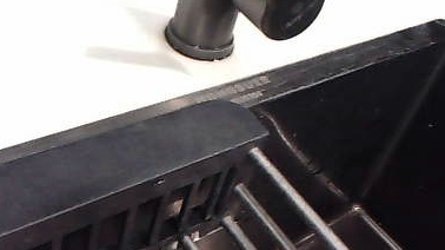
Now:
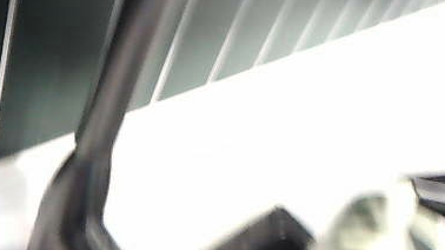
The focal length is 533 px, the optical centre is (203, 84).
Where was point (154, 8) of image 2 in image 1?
out of view
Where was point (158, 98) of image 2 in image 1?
out of view
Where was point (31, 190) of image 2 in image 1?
out of view
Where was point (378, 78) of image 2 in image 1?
out of view
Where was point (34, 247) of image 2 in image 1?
out of view
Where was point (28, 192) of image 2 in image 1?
out of view
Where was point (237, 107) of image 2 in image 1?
out of view
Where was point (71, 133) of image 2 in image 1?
out of view
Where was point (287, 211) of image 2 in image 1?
out of view
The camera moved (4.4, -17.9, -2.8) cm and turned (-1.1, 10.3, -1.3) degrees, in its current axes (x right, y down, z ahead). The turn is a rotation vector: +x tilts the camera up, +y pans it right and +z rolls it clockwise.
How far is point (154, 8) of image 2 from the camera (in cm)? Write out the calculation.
Same point in image 1: out of view, so can't triangulate
Depth by eye: about 24.6 cm
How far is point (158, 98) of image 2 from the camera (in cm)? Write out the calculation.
Same point in image 1: out of view, so can't triangulate
Depth by eye: about 49.0 cm
